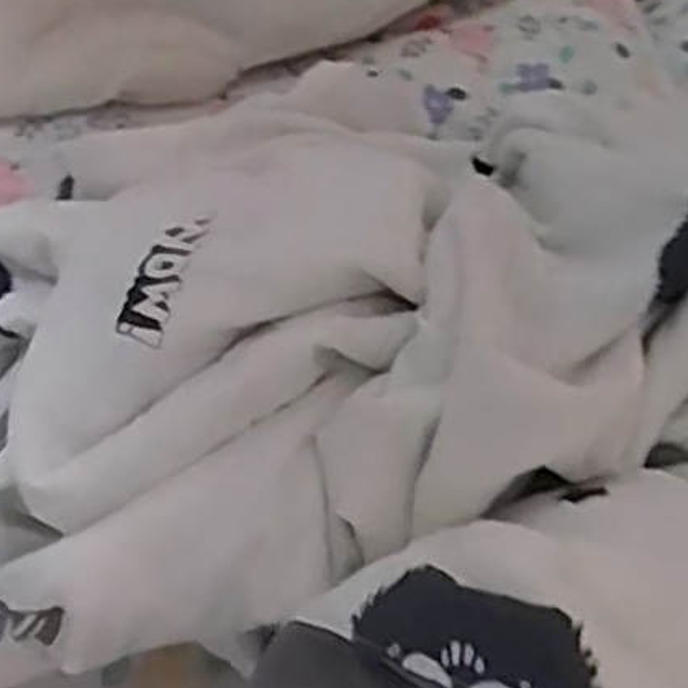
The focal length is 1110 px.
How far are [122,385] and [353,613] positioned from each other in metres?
0.15

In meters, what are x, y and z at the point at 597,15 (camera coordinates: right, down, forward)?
(0.196, -0.257, 0.880)

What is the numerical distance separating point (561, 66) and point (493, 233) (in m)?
0.43

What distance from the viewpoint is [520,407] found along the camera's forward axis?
447mm

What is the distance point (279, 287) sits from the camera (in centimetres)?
46.1

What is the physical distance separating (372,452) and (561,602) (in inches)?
4.28

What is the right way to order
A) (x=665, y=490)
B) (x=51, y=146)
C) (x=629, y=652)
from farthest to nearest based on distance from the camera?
1. (x=51, y=146)
2. (x=665, y=490)
3. (x=629, y=652)

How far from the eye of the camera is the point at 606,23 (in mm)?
881

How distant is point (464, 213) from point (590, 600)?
0.561 ft

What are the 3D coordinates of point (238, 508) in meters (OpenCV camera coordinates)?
(-0.045, 0.068, 0.466)

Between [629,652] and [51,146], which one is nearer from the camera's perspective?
[629,652]

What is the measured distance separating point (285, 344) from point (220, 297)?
0.112 feet

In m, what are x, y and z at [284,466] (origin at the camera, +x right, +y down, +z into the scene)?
(-0.025, 0.051, 0.468)

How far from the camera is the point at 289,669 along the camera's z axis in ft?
1.47

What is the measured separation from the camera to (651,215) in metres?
0.49

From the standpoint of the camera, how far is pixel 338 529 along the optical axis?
1.510ft

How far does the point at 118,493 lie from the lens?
0.47 m

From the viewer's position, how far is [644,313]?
47.5 centimetres

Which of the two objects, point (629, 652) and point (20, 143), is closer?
point (629, 652)

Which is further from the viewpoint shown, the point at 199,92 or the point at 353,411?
the point at 199,92

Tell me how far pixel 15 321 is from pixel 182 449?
0.14 metres

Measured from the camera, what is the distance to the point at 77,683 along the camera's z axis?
1.782 feet

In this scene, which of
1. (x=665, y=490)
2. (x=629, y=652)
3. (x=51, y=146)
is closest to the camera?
(x=629, y=652)
